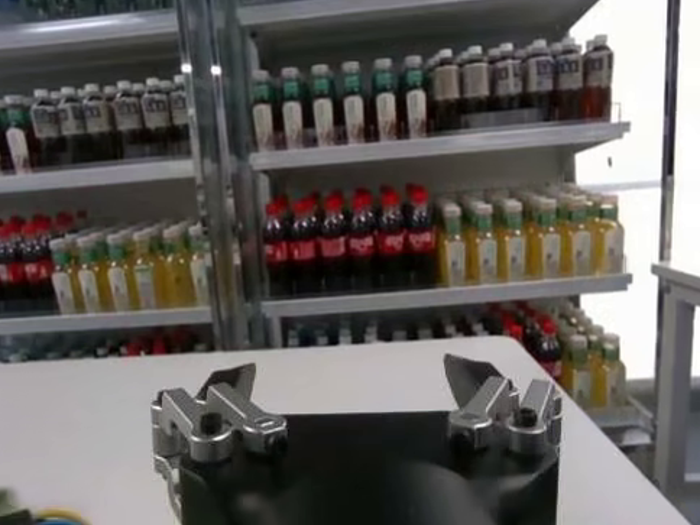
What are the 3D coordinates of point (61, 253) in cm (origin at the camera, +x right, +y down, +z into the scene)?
(-73.7, -2.2, 120.2)

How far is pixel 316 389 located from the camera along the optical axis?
53.4 cm

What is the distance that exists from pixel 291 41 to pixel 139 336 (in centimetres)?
91.6

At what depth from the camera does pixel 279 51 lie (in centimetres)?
133.6

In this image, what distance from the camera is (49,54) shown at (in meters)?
1.241

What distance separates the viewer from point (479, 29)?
4.407 feet

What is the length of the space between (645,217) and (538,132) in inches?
16.92

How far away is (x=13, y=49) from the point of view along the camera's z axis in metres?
1.179

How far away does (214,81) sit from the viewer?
102.2cm

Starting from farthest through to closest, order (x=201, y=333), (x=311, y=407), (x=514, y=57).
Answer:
1. (x=201, y=333)
2. (x=514, y=57)
3. (x=311, y=407)

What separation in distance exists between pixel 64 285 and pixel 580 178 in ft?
4.790

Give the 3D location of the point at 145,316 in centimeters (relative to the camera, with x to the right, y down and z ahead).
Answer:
(-51.1, 13.4, 118.1)

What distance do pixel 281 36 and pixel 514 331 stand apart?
0.941 metres

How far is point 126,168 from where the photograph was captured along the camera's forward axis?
116.6 centimetres

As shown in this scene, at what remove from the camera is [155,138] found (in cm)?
120.1

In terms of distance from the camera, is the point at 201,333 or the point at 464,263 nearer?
the point at 464,263

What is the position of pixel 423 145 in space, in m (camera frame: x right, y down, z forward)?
(0.169, -0.271, 1.119)

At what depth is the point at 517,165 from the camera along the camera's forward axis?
1.444m

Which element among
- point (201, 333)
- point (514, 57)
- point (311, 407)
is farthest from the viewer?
point (201, 333)

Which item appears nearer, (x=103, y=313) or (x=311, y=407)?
(x=311, y=407)

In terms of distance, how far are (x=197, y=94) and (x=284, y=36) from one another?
0.333m

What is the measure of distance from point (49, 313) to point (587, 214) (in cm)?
136.6
